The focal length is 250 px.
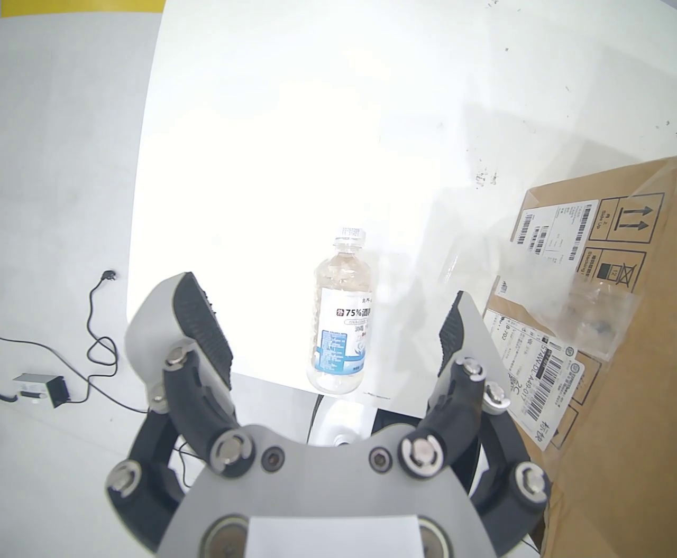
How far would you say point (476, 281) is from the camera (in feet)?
0.992

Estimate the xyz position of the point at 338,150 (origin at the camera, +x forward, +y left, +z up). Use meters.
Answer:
(0.287, -0.011, 0.152)

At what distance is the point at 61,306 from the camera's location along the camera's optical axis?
103.7cm

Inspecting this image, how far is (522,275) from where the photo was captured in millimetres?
252

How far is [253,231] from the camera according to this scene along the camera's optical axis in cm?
31.2

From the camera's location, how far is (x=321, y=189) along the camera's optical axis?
0.972 ft

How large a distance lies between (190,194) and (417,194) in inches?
10.89

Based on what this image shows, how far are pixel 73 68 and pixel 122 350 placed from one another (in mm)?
1165

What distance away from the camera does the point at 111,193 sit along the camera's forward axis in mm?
945

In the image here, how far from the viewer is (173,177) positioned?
308 mm

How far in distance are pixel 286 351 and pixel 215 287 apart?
0.125m

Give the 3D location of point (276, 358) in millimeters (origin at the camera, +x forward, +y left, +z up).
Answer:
(339, 71, -102)

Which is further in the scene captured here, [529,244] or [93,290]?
[93,290]

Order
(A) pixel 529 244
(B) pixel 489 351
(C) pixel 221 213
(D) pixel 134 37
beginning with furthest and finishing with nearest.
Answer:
(D) pixel 134 37 → (C) pixel 221 213 → (A) pixel 529 244 → (B) pixel 489 351

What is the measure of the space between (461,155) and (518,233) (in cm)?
10.9

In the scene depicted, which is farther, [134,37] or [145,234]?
[134,37]

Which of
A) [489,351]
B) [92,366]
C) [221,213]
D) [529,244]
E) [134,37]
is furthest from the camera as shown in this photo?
[92,366]

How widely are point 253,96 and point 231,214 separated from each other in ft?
0.450

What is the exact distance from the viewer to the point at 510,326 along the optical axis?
24.8cm

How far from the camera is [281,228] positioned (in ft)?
1.012

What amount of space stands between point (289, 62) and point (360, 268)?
247 mm

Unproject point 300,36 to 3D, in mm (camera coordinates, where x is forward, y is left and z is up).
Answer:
(268, 33, 277)
